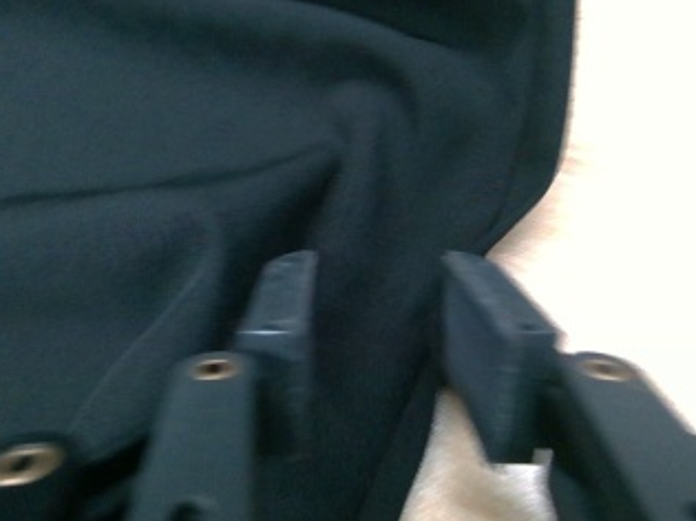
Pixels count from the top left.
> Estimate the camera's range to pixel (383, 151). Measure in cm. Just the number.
13.5
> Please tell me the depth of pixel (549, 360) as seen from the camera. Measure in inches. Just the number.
2.7
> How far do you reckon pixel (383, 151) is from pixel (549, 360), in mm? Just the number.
83
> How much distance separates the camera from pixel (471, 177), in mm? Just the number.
132
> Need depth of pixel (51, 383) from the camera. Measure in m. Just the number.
0.118
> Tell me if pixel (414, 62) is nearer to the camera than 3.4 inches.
nope
